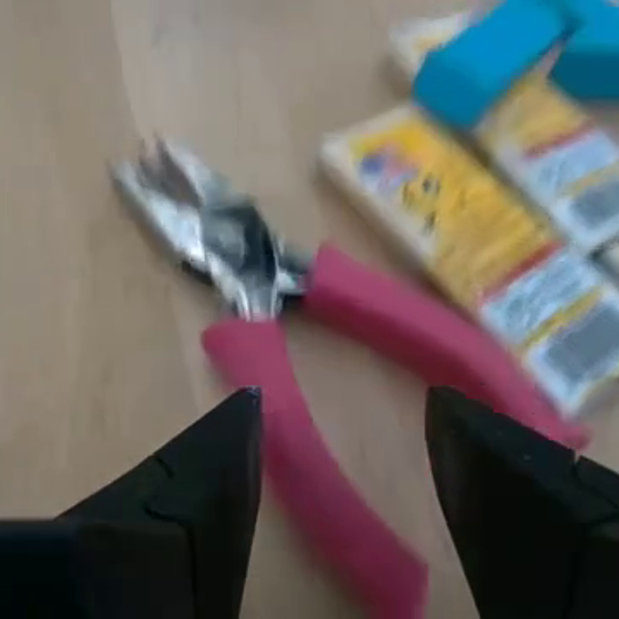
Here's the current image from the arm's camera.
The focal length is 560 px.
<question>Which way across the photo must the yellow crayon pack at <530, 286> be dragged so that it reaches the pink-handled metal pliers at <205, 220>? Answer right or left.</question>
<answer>left</answer>
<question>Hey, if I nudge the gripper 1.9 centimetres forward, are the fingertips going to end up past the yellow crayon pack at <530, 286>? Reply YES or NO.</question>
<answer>NO</answer>
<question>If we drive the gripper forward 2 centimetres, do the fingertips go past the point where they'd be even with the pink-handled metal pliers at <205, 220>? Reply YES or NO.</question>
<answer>NO</answer>
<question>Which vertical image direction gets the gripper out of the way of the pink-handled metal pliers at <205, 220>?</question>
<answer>down</answer>
